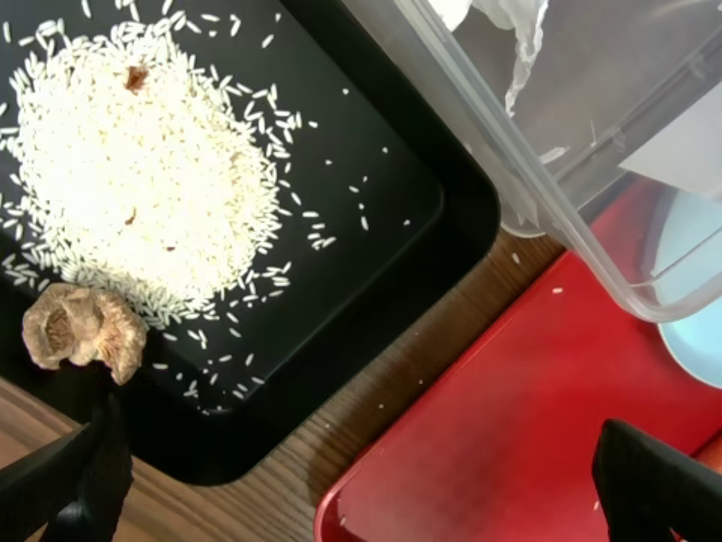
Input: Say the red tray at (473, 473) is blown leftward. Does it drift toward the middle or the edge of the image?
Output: the middle
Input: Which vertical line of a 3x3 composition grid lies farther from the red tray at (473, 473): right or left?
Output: left
